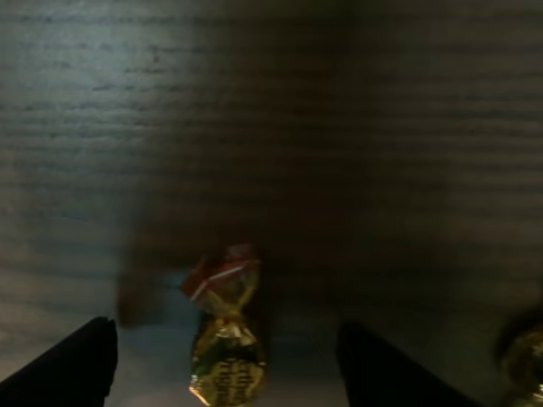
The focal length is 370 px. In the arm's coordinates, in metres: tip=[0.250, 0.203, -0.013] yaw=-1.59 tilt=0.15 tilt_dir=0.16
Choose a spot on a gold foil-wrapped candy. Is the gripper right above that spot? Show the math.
Gold foil-wrapped candy: at (225, 338)
Spot straight below the gripper: (233, 320)
Gap right in the image ≈ -0.002 m
Gap up in the image ≈ 0.000 m
Image right, in the arm's axes = (cos(yaw), sin(yaw)) = (cos(-1.59), sin(-1.59)) = (-0.019, -1.000)
Image up, in the arm's axes = (-sin(yaw), cos(yaw)) = (1.000, -0.019)
Move = gap right * image right + gap up * image up = -0.002 * (-0.019, -1.000) + 0.000 * (1.000, -0.019) = (0.000, 0.002) m
New position = tip + move = (0.250, 0.203) + (0.000, 0.002) = (0.250, 0.205) m
Distance to move = sqrt(0.000^2 + 0.002^2) = 0.002 m
Lined up (within 0.02 m)? 0.002 < 0.02, so yes
